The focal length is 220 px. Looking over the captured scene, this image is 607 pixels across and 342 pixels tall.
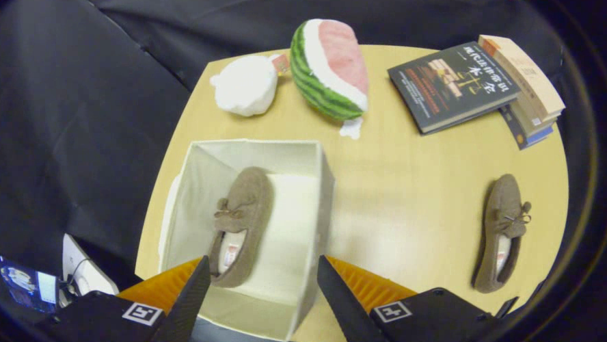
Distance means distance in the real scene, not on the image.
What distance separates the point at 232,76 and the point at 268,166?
0.25 m

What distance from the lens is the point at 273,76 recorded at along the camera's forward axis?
1.430ft

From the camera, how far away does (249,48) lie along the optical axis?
0.66 m

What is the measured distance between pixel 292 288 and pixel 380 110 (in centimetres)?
42.5

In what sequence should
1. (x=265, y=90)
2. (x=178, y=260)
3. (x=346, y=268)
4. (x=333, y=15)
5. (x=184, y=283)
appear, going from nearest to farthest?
1. (x=184, y=283)
2. (x=346, y=268)
3. (x=178, y=260)
4. (x=265, y=90)
5. (x=333, y=15)

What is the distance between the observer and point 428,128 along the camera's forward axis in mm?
358

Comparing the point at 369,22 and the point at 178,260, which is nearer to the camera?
the point at 178,260

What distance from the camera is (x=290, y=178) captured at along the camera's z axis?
402 mm

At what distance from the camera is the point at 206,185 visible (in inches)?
12.78

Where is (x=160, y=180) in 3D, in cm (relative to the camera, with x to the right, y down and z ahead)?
(-36.7, 3.3, 48.7)

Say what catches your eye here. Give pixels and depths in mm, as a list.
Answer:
- watermelon-slice plush (331,70): 343 mm
- light wooden table (415,202): 348 mm
- open white storage box (305,150): 274 mm

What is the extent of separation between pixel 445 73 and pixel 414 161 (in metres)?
0.23

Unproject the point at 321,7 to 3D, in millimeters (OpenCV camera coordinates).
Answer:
(81, -549, 472)

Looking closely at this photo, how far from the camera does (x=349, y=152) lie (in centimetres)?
41.0

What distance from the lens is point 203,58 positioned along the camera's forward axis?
705 mm

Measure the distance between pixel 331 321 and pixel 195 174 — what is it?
1.205 feet

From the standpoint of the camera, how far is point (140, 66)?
24.43 inches

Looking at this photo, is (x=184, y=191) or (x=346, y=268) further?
(x=184, y=191)
